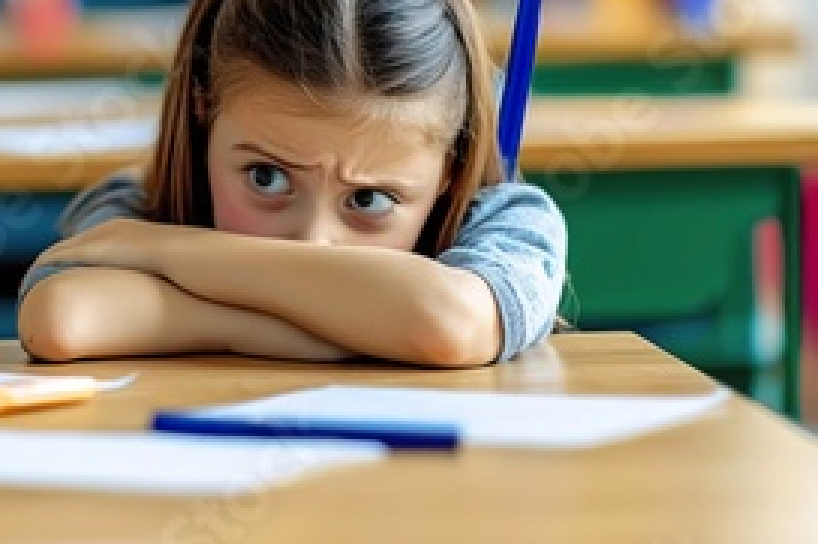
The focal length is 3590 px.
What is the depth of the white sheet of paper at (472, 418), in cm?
155.3
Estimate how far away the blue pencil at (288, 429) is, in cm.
148.4
